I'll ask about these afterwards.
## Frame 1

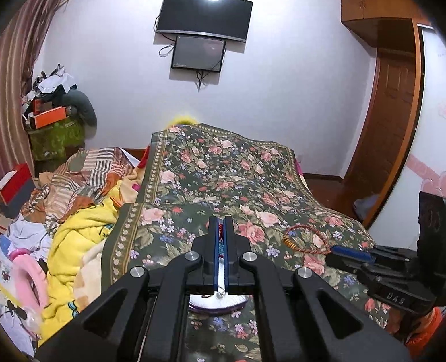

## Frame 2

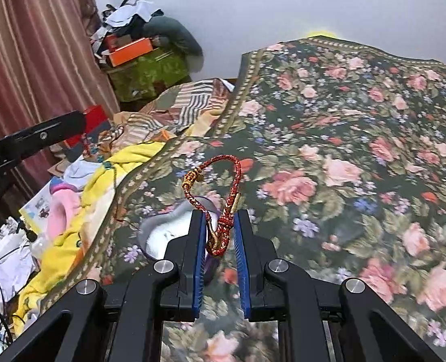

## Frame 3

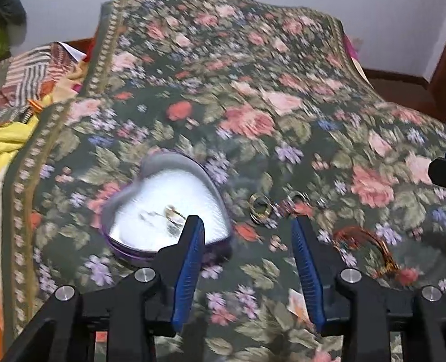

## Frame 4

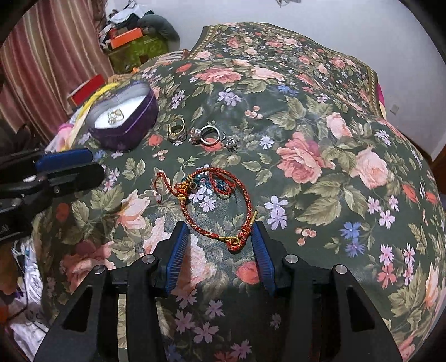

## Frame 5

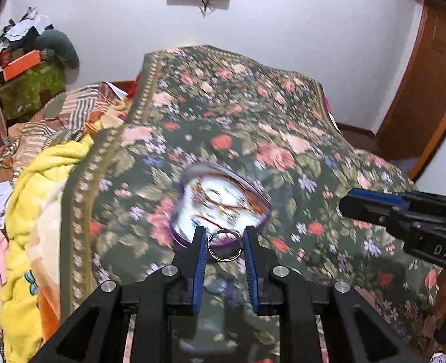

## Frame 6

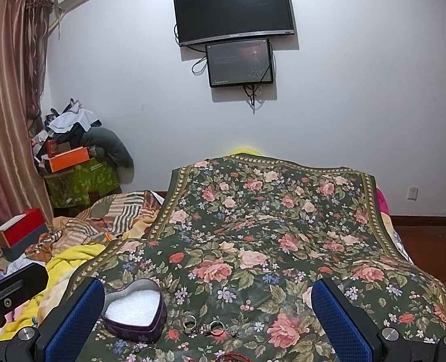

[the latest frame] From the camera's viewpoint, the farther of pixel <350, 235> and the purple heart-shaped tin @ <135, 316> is pixel <350, 235>.
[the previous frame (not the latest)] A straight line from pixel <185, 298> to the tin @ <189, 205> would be 130 mm long.
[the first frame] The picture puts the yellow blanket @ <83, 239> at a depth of 300 mm.
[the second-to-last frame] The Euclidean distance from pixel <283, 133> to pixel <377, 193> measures 228 mm.
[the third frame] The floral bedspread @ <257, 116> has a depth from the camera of 305 mm.
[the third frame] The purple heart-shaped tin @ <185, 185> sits 233 mm from the camera.
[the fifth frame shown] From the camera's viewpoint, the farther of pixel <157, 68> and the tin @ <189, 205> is pixel <157, 68>.
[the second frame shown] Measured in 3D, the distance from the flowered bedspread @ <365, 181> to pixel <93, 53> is 1938 mm.
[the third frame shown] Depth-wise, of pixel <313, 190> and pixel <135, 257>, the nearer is pixel <135, 257>.
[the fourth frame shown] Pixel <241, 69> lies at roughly 219 mm from the camera.
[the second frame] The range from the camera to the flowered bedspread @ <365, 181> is 279 mm.
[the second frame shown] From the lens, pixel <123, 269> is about 274 mm away.
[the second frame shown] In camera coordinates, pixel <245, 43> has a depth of 1464 mm.
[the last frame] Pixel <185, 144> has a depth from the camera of 1745 mm.
